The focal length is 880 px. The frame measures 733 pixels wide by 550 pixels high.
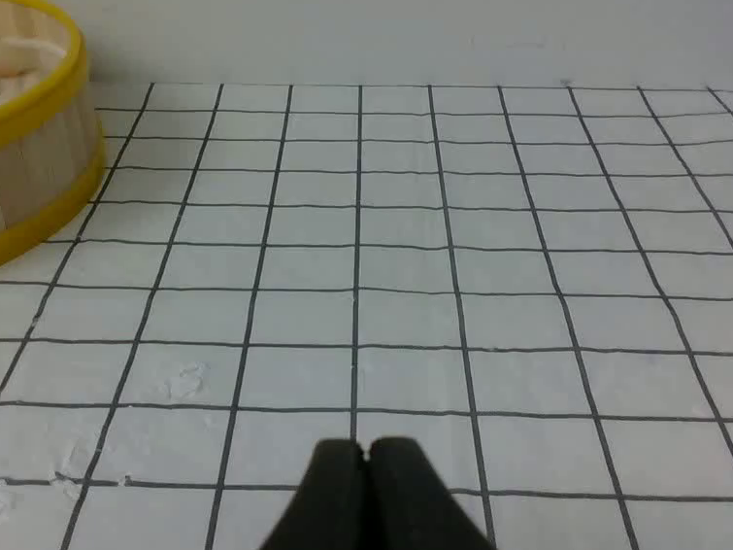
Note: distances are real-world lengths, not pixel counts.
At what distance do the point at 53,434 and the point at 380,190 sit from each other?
225 millimetres

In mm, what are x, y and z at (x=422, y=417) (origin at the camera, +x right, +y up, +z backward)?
(22, -55, -340)

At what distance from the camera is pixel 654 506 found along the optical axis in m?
0.304

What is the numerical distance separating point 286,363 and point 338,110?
252mm

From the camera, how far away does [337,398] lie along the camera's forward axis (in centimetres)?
34.9

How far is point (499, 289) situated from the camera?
40.9 cm

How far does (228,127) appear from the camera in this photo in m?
0.556

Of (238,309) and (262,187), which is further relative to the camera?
(262,187)

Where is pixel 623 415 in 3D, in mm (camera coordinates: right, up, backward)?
(98, -54, -340)

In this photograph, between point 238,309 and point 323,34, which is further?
point 323,34

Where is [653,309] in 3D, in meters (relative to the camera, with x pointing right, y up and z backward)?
(0.127, -0.015, -0.395)

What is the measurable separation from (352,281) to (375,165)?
117 millimetres

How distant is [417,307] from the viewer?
1.306 ft

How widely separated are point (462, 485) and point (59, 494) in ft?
0.470

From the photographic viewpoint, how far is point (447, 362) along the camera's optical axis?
36.6 centimetres

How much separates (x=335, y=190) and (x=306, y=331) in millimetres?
126

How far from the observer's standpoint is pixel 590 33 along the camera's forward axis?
23.46 inches

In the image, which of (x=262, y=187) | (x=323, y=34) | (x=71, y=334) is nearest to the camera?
(x=71, y=334)

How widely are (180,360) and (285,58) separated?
0.989ft

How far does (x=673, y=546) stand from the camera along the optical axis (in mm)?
291

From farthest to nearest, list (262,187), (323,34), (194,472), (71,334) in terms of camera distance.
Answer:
(323,34)
(262,187)
(71,334)
(194,472)

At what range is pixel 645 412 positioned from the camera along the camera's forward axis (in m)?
0.341

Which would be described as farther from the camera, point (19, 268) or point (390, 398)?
point (19, 268)
